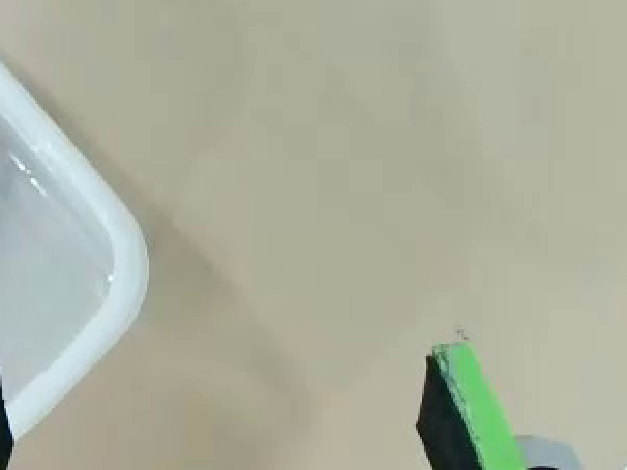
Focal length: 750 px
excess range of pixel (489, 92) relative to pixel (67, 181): 12.5 cm
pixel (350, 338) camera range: 38.2 cm
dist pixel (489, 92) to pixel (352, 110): 7.9 cm
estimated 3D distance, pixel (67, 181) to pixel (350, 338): 17.0 cm
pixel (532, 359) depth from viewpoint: 38.6 cm
